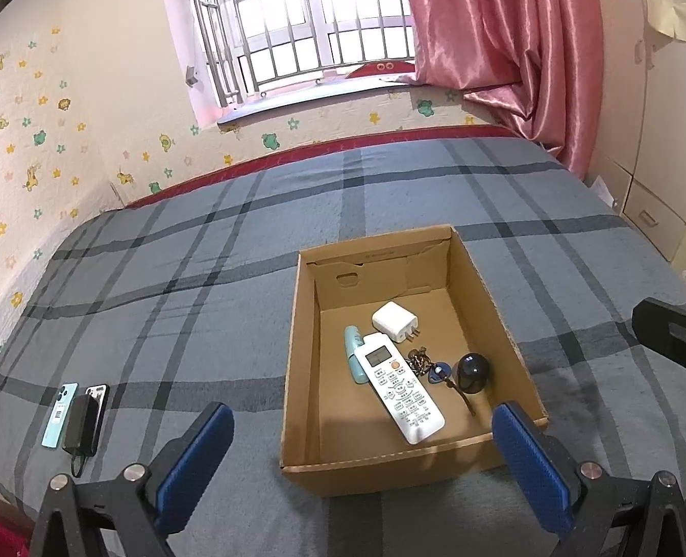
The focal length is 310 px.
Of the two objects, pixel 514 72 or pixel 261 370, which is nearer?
pixel 261 370

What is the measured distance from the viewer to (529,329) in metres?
0.380

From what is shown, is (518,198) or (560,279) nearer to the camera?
(560,279)

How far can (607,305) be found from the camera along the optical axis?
37.0 cm

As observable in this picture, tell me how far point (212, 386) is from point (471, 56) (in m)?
1.404

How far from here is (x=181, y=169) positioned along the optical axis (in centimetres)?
138.6

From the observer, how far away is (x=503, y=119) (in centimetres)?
115.5

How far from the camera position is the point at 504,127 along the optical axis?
3.874ft

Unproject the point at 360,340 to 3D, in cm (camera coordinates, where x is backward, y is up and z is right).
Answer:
(-40.5, -8.2, 2.2)

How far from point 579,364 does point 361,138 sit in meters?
1.239

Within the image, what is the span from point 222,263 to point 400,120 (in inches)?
40.80

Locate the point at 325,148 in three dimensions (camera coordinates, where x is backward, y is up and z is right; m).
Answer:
(-1.242, 0.548, -0.076)

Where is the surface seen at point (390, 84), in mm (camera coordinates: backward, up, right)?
(-1150, 837, 186)

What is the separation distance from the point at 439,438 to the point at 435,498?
0.232 feet

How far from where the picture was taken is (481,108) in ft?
3.895

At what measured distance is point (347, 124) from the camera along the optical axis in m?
1.283

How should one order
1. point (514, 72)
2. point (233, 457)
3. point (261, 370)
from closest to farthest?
1. point (233, 457)
2. point (261, 370)
3. point (514, 72)

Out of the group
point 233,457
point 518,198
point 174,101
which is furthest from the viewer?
point 174,101

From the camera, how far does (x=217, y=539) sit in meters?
0.236

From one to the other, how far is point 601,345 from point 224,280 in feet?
2.239

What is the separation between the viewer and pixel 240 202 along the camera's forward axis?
34.64 inches

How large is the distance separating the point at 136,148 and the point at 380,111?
123.0cm

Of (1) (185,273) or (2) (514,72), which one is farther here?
(2) (514,72)
